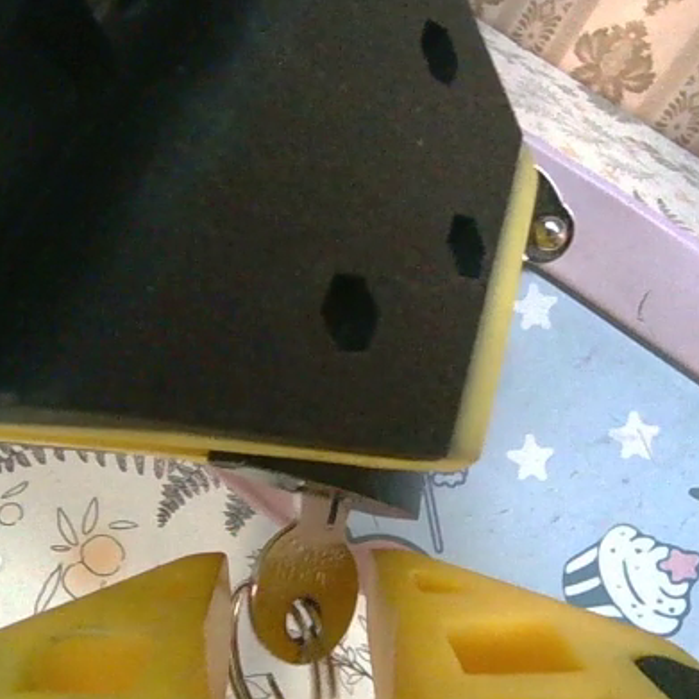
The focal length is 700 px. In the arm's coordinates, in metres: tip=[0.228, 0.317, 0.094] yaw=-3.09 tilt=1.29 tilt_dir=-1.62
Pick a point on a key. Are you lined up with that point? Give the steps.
Key: at (308, 567)
Going straight down, the gripper lands at: (300, 587)
Error right in the image ~ -0.001 m
Error up in the image ~ -0.002 m
Image right, in the arm's axes = (cos(yaw), sin(yaw)) = (cos(-3.09), sin(-3.09)) = (-0.999, -0.052)
Image up, in the arm's axes = (-sin(yaw), cos(yaw)) = (0.052, -0.999)
Move = error right * image right + error up * image up = -0.001 * (-0.999, -0.052) + (-0.002) * (0.052, -0.999) = (0.001, 0.002) m
Target = tip + move = (0.228, 0.317) + (0.001, 0.002) = (0.229, 0.319) m
Distance to move = sqrt(0.001**2 + 0.002**2) = 0.002 m
Lined up (within 0.02 m)? 0.002 < 0.02, so yes
